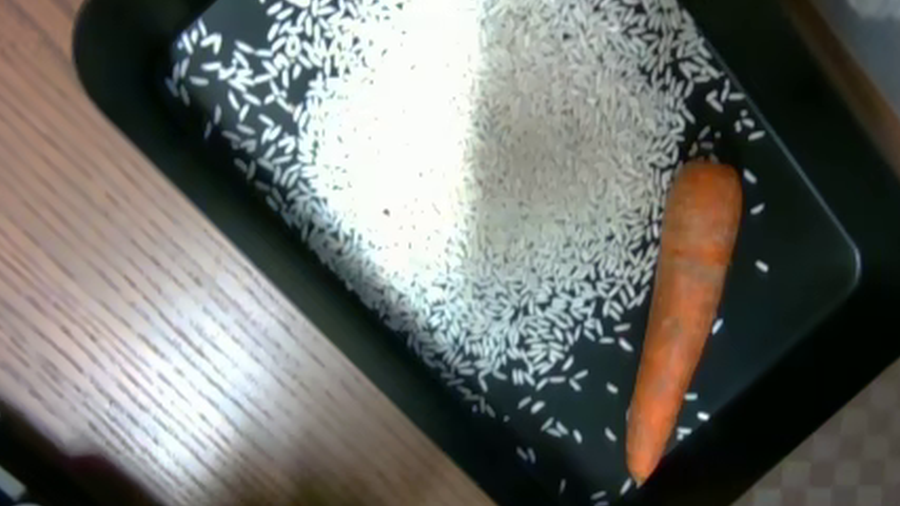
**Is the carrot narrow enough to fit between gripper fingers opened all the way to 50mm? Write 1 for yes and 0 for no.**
1

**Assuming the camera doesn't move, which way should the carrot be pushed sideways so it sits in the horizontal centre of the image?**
left

